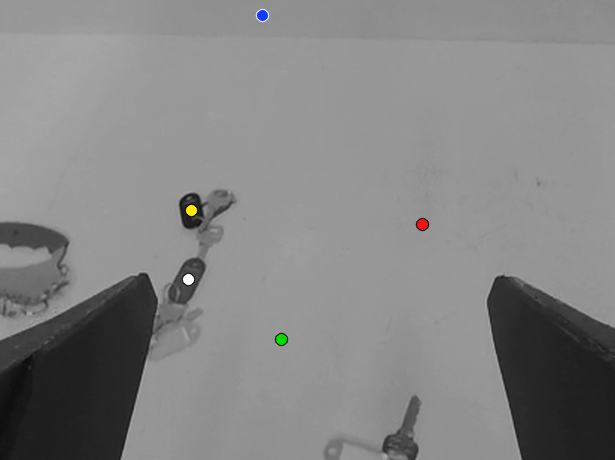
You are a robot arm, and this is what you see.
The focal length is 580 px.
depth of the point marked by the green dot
47.8 centimeters
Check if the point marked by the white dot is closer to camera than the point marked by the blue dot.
yep
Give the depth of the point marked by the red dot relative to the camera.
53.6 centimeters
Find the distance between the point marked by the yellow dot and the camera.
57.2 centimeters
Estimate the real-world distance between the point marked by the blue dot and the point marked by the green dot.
44.1 centimeters
